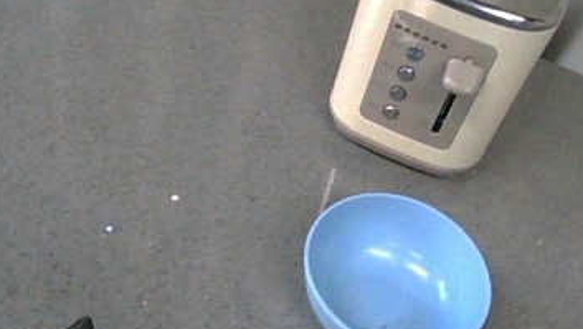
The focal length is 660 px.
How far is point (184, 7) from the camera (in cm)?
70.3
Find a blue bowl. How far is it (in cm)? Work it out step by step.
Pixel: (397, 276)
Opposite edges: (306, 280), (489, 280)
Span in pixels = 489 - 306 = 183 px
True span ≈ 13.0 cm
Depth = focal length * true span / span in pixels = 660 * 13.0 / 183 = 46.9 cm
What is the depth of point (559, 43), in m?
0.778
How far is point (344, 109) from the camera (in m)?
0.581
